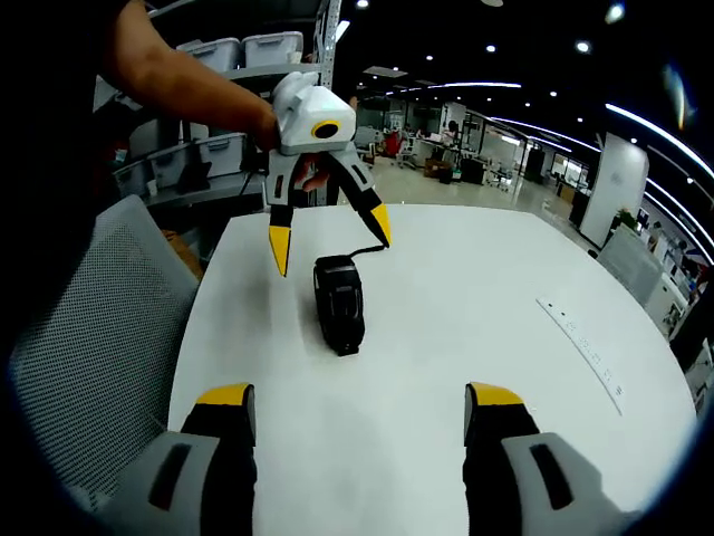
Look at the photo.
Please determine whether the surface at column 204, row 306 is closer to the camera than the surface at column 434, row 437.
Nope

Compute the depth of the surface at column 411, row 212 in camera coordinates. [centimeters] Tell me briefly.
It's about 61.7 cm away.

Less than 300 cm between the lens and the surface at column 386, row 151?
Nope

